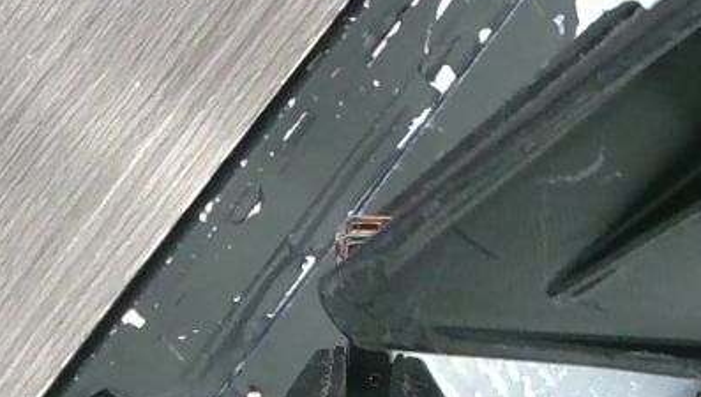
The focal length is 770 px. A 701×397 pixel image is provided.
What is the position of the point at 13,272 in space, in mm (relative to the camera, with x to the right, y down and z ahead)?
(-131, 29, 298)

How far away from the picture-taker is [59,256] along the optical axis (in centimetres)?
30.4

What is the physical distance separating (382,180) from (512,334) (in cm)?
25.2

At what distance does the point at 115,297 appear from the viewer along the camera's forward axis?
1.046 feet

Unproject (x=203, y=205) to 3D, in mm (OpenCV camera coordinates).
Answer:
(-62, 4, 328)

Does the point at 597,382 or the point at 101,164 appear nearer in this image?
the point at 101,164

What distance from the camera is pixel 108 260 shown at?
31.4 centimetres

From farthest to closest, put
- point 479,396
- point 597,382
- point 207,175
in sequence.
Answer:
point 597,382 > point 479,396 > point 207,175

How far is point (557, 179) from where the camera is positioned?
0.108 meters

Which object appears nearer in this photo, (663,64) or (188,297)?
(663,64)

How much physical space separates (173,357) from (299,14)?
0.158 meters

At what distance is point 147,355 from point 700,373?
26.7 centimetres

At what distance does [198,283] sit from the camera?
334 millimetres

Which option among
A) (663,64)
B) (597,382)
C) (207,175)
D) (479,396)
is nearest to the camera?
(663,64)

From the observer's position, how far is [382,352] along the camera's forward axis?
121 mm

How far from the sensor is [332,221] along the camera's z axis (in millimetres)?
357

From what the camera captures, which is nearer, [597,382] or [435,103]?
[435,103]

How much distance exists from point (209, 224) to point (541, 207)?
0.779ft

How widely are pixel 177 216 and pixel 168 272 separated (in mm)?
25

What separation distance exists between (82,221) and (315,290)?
0.110 metres

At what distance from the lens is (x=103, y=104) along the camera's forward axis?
0.979 ft

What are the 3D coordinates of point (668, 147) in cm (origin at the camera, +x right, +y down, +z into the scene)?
(4.4, -0.7, 10.5)

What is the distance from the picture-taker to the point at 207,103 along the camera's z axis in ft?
1.039
